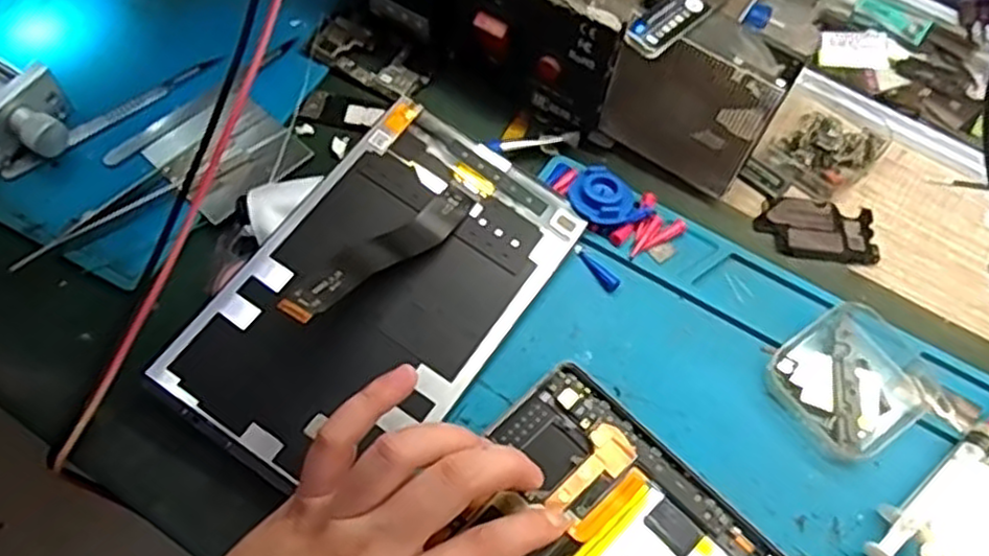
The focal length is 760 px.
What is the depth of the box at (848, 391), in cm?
36.6
